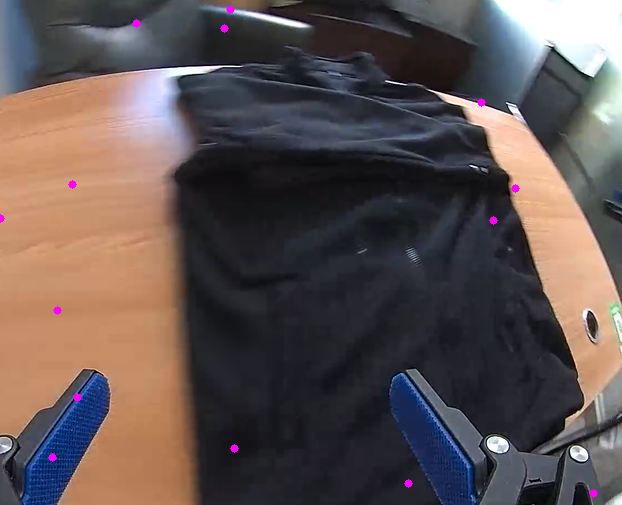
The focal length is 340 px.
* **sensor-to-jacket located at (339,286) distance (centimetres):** 31.6
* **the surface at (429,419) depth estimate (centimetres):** 8.4
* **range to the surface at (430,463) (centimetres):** 7.9
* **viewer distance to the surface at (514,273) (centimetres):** 39.8
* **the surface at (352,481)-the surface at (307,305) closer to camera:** surface at (352,481)
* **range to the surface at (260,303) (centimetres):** 29.0
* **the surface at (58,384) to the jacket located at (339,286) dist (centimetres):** 26.4
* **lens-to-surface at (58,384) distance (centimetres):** 20.2
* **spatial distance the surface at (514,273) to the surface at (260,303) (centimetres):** 33.7
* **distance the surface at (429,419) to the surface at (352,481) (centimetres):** 20.4
